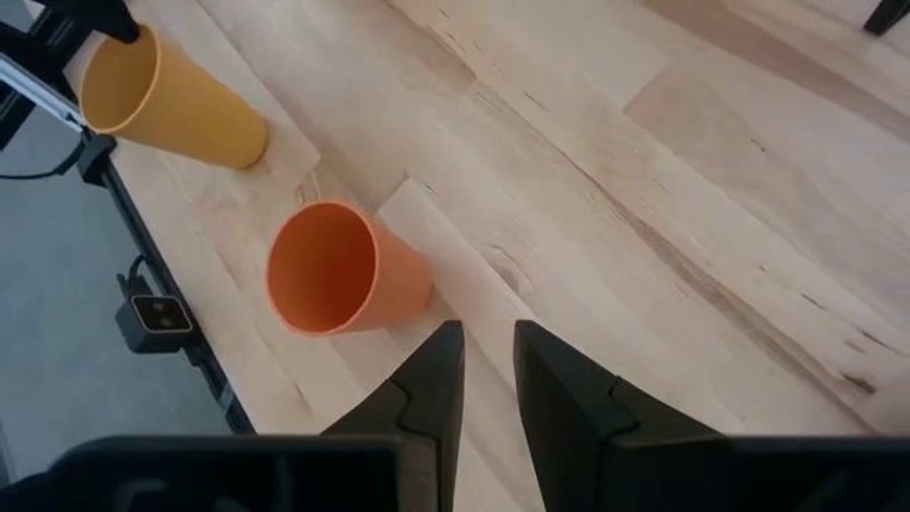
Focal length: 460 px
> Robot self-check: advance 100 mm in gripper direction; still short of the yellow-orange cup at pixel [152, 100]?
yes
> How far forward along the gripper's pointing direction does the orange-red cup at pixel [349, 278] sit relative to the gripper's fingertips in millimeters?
212
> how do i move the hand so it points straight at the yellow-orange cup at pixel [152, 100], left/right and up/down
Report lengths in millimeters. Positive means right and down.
[-221, -48]
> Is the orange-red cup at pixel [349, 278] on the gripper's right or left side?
left
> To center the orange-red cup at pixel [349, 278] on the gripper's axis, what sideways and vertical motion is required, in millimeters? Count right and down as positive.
[-83, 74]
